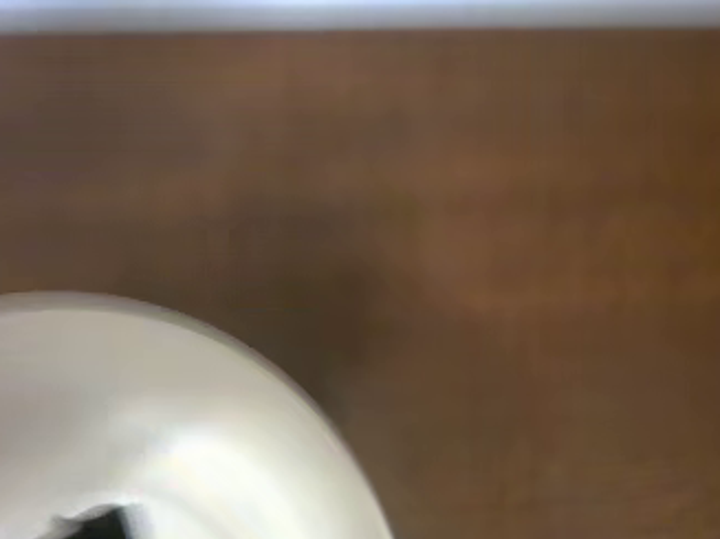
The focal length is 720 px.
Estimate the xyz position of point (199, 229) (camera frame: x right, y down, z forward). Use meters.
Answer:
(-0.058, -0.014, 0.274)

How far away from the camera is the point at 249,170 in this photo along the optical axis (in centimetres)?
28.4

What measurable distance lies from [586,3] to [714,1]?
2.33 inches

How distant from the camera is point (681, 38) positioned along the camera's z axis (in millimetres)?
309

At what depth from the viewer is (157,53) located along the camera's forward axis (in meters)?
0.311

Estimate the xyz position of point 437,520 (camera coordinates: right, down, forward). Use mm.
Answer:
(25, 80, 225)

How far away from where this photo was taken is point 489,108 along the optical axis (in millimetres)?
295

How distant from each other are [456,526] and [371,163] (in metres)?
0.140

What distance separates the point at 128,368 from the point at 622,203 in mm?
187

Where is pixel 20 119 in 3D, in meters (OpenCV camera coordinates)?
(-0.131, -0.058, 0.299)

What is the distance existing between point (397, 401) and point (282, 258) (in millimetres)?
68

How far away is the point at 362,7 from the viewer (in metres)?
0.319

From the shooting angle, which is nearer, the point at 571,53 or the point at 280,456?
the point at 280,456

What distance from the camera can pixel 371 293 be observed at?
25.9cm

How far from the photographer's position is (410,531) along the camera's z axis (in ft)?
0.733

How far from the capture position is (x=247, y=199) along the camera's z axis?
27.8 cm

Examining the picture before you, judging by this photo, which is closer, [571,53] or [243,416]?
[243,416]

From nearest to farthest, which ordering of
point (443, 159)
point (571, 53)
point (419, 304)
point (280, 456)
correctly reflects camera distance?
point (280, 456) → point (419, 304) → point (443, 159) → point (571, 53)

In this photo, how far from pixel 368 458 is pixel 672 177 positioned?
16.4 cm

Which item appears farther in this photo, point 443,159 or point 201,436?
point 443,159

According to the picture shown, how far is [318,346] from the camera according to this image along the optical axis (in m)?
0.252

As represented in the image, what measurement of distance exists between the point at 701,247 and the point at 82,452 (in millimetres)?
230

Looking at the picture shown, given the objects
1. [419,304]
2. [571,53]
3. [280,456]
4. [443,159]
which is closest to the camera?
[280,456]
